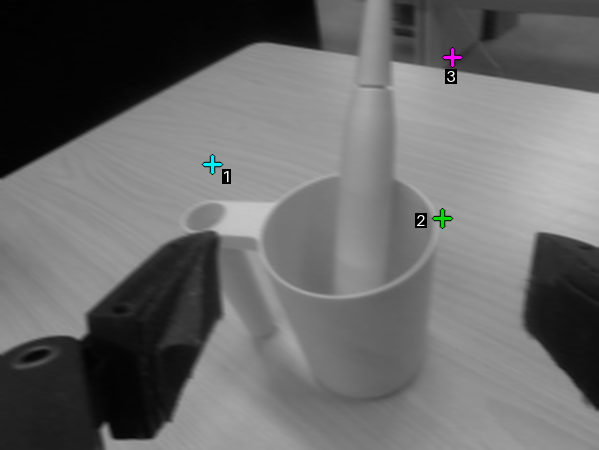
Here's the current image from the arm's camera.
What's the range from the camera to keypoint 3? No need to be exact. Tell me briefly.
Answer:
Around 173 centimeters.
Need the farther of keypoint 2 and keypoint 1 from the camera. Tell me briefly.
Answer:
Keypoint 1 is further away.
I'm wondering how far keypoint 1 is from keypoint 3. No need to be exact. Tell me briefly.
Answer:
Around 167 centimeters, point to point.
